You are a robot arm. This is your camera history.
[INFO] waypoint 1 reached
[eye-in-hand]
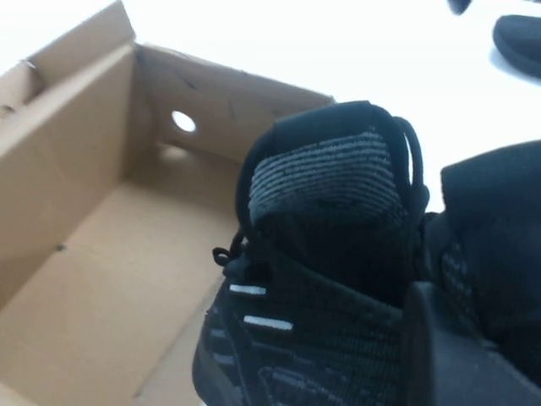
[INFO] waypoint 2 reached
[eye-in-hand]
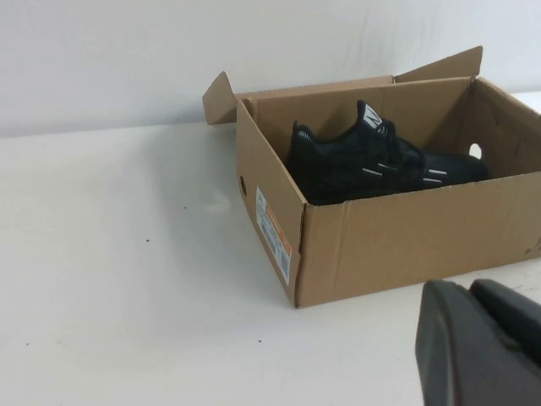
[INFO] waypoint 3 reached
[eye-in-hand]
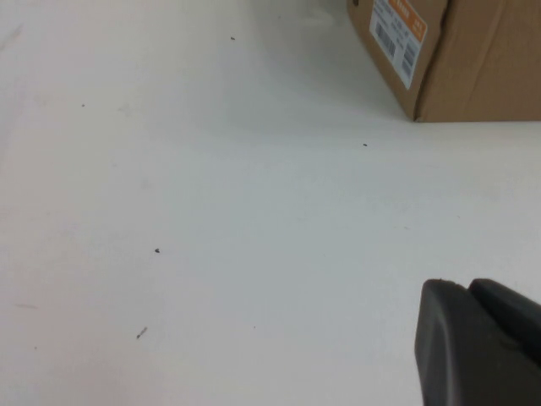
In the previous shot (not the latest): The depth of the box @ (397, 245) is 467mm.
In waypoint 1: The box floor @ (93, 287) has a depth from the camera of 466mm.
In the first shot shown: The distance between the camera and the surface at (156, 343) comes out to 427mm.
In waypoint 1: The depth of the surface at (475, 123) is 584mm.
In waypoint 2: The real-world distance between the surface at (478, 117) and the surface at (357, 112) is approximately 180mm.
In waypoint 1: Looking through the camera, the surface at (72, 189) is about 484mm away.
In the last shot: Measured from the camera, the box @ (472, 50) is 341mm away.
